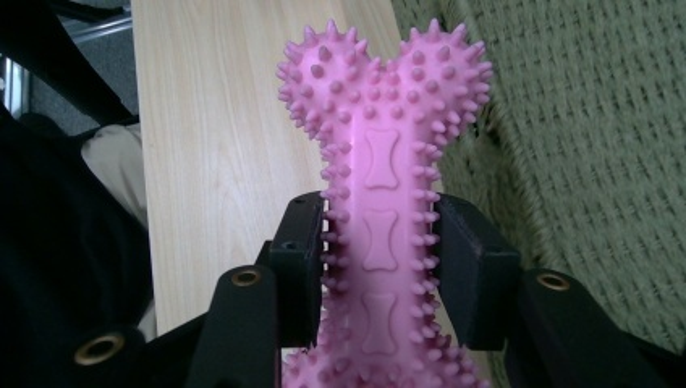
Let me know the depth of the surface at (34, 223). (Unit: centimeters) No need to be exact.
32 cm.
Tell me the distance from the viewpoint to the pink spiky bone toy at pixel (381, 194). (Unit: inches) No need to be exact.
3 in.
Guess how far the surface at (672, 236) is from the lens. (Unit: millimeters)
225 mm.
